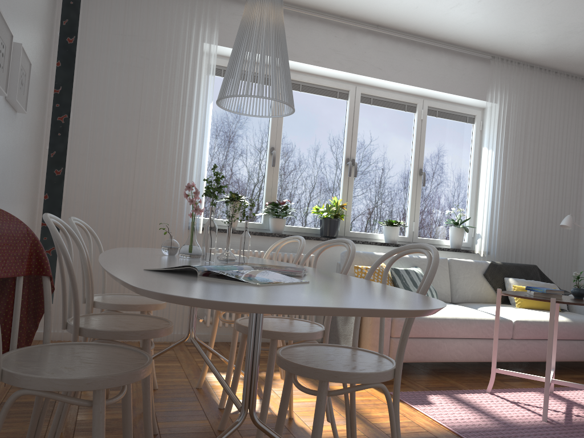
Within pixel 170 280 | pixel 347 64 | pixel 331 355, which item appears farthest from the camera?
pixel 347 64

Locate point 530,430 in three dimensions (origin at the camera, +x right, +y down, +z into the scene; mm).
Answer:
(1230, 1049, 2612)

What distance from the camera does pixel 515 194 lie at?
5136 millimetres

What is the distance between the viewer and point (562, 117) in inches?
210

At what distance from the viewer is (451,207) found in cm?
528

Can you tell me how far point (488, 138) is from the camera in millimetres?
5037

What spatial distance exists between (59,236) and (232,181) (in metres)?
2.77

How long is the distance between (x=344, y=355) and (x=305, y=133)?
3.27 metres

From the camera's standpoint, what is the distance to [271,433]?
151 centimetres

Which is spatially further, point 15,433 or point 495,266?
point 495,266

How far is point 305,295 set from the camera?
44.7 inches

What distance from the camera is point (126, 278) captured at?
3.90 ft

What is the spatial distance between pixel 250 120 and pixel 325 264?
1461mm

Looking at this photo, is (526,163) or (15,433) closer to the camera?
(15,433)

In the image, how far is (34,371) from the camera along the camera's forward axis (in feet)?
4.17

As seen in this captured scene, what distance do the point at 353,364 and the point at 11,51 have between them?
194 centimetres

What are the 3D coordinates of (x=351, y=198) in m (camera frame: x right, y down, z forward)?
(0.57, -0.28, 4.85)

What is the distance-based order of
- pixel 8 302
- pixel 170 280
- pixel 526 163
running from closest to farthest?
1. pixel 170 280
2. pixel 8 302
3. pixel 526 163

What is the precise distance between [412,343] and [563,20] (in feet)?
9.86

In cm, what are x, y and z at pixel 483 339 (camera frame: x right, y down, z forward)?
(142, 82, 374)

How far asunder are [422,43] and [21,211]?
3.79 metres

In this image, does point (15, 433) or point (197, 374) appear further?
point (197, 374)

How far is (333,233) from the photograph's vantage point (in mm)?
4550
